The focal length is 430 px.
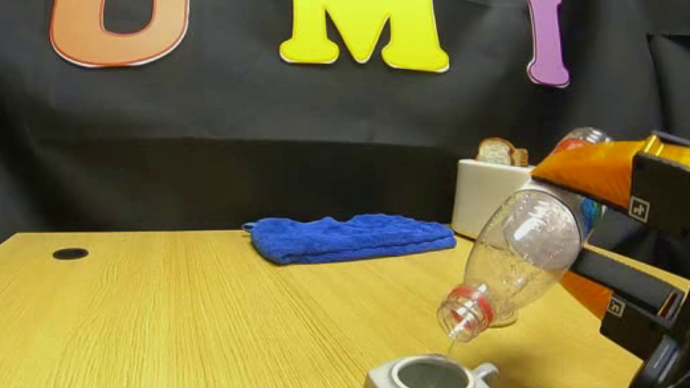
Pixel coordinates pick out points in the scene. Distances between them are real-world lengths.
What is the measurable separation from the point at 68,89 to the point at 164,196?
0.286 meters

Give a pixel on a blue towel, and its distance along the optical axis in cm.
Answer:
[350, 237], 62.6 cm

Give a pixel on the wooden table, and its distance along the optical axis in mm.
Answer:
[45,367], 229 mm

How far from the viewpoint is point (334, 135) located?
0.767 metres

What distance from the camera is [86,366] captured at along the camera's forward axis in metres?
0.247

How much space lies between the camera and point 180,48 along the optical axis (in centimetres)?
67.8

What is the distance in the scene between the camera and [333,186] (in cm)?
77.9

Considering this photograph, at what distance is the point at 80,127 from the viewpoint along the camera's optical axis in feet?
2.015

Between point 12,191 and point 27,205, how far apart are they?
0.044 meters

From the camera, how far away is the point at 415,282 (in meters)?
0.532

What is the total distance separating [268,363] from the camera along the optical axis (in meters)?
0.304

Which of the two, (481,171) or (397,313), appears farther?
(481,171)

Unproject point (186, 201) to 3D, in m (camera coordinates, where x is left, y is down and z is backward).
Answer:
(0.276, 0.014, -0.700)

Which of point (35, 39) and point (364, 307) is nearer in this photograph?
point (364, 307)

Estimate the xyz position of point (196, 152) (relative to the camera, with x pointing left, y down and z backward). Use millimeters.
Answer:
(251, -83, -692)

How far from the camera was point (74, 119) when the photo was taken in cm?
60.9

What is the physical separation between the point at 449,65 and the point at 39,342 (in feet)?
2.824

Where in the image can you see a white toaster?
(482, 188)

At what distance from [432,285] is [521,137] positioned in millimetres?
538

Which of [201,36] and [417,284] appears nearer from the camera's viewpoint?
[417,284]
